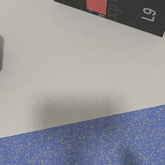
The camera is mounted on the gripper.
Input: the depth at the point at [11, 1] (m)?
Output: The point at [11, 1] sits about 0.255 meters away.
Input: what is distance between the point at [11, 96] and the point at [116, 84]
Answer in m.
Output: approx 0.075 meters
Input: dist the point at [85, 163] to the point at [17, 14] (m)?
Output: I'd say 0.129 meters.
Input: what depth is the point at [85, 163] at
Answer in m.
Output: 0.199 meters.
Input: Let me know the depth of the point at [11, 96]. Answer in m.
Output: About 0.220 meters from the camera.
Input: How far does the point at [116, 84] lie from the point of view of this shot (m)?
Output: 0.222 meters, roughly.
